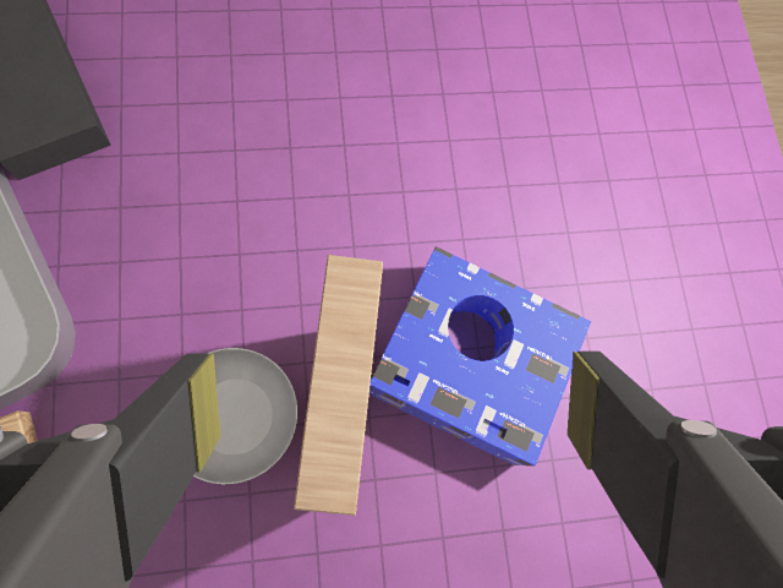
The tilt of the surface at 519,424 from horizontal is 0°.
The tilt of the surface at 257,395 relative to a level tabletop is 2°.
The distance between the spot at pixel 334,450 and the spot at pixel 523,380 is 0.203 meters.
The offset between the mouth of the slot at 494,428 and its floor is 0.005 meters.
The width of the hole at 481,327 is 0.050 meters.
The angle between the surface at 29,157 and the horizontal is 89°.
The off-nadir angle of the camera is 16°.
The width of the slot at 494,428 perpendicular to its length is 0.007 meters.
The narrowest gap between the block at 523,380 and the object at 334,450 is 0.006 meters.
